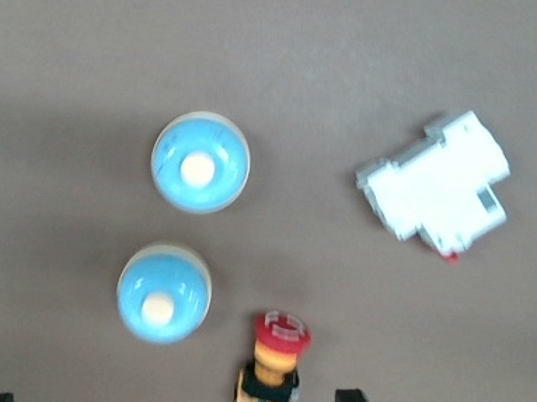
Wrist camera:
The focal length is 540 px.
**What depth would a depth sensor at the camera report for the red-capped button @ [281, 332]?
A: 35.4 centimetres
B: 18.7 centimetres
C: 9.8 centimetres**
A

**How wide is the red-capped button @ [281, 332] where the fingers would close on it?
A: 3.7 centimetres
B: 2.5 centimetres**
A

